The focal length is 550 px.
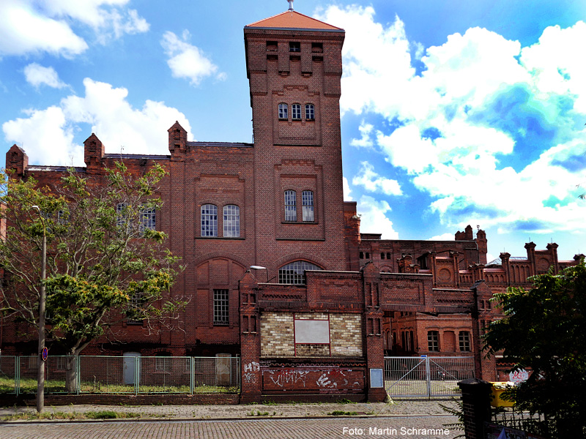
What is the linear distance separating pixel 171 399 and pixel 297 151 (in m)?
16.8

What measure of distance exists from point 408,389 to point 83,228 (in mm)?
16428

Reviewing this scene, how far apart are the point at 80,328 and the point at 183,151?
12834 mm

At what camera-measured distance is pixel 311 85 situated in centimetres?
3453

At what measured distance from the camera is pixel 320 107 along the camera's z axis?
113ft

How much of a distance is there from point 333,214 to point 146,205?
38.1ft

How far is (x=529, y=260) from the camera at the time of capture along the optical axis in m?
46.0

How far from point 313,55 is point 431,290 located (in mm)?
17037

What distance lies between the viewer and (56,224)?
24.0 m

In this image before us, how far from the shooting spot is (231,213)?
32.7 m

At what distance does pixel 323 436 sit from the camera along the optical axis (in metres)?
15.8

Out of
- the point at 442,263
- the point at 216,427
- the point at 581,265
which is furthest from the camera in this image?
the point at 442,263

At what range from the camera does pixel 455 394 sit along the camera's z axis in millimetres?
25422

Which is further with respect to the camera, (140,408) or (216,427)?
(140,408)

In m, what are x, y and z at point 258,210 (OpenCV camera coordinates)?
(-2.04, -0.54, 32.44)

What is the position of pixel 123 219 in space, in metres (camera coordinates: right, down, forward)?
(-9.04, -0.02, 29.53)

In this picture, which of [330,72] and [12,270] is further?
[330,72]

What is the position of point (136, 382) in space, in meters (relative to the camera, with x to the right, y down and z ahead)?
(-6.39, 6.66, 22.62)

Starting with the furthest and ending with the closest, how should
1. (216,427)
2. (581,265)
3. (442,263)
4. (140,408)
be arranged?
(442,263), (140,408), (216,427), (581,265)

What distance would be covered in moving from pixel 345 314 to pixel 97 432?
11599 mm

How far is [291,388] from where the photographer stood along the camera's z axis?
23219mm

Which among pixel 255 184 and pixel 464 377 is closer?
pixel 464 377

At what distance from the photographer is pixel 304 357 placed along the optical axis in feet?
77.9
